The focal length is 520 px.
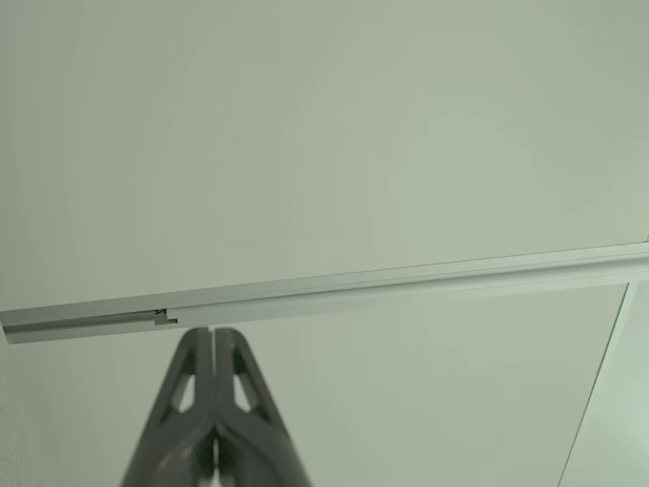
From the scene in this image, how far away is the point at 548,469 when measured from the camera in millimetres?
1078

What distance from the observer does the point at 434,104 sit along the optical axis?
0.711 m

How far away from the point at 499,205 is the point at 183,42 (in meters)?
0.478

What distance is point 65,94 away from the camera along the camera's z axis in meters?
0.598

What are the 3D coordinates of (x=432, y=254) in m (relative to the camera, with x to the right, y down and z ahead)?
(0.154, 0.019, 0.804)

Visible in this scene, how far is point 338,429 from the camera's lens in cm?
92.0

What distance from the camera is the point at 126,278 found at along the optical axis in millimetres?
711

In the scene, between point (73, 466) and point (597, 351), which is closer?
point (73, 466)

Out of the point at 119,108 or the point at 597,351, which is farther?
the point at 597,351

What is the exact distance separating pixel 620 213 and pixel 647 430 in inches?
20.37

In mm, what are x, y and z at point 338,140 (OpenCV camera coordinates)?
(15, -131, 702)

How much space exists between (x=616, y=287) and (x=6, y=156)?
920 millimetres

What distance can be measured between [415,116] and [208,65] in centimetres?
26.9

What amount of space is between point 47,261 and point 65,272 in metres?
0.028

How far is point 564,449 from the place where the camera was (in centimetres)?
106.0

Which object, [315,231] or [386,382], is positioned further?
[386,382]

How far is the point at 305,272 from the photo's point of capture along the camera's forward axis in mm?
772

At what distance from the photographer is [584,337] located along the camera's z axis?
929 mm

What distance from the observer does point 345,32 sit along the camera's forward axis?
65.1 cm

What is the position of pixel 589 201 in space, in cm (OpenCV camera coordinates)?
(37.0, -5.5, 82.2)

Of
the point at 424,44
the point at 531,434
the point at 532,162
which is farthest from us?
the point at 531,434

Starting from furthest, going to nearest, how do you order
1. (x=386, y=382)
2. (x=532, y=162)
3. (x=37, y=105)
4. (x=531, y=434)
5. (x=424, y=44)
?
(x=531, y=434)
(x=386, y=382)
(x=532, y=162)
(x=424, y=44)
(x=37, y=105)

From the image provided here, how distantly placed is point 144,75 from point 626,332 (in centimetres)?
86.0
